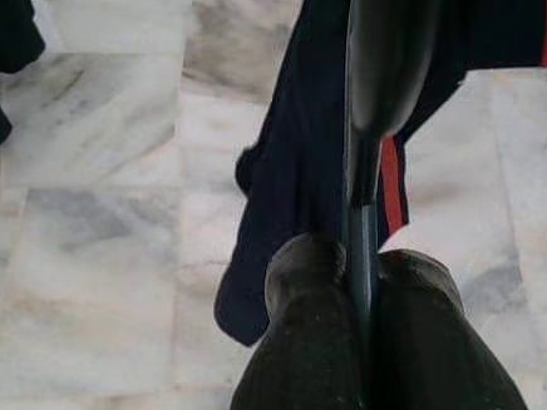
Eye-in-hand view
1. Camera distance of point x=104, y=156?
37.4 in
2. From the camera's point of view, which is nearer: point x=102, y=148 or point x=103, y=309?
point x=103, y=309
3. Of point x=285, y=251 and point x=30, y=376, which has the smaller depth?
point x=285, y=251
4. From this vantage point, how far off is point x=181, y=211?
35.4 in
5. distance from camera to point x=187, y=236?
34.5 in
